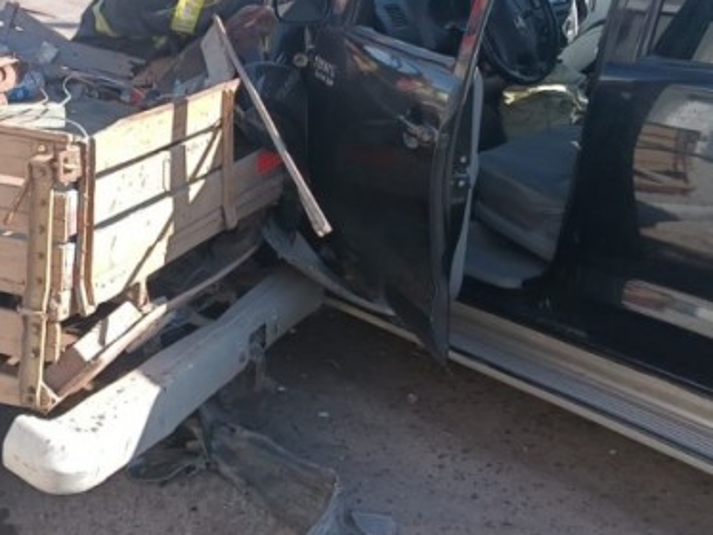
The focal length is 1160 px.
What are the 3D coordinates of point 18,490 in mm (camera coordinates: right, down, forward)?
(-1100, 723, 3747)

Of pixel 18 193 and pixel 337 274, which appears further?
pixel 337 274

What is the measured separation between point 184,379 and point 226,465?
0.38 meters

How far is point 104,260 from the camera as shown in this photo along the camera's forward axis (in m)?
2.93

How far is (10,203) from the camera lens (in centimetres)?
276

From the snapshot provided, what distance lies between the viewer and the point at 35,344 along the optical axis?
9.38 feet

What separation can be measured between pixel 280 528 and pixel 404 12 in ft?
5.58

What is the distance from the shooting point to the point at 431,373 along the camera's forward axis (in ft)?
14.2

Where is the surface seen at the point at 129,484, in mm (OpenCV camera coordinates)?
(-719, 684, 3657)

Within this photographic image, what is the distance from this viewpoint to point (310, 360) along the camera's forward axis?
14.5ft

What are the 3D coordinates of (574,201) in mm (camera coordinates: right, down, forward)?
(602, -184, 3240)

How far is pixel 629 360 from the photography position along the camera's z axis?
3251 millimetres

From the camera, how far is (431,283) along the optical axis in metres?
3.31

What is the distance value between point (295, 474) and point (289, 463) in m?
0.05

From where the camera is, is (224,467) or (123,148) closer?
(123,148)

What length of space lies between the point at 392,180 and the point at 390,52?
0.40m

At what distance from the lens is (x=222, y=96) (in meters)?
3.34

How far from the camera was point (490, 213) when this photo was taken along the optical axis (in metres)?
3.83

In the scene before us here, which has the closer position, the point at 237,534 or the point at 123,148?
the point at 123,148

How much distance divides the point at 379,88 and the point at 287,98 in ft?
1.23

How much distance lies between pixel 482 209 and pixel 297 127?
67 centimetres
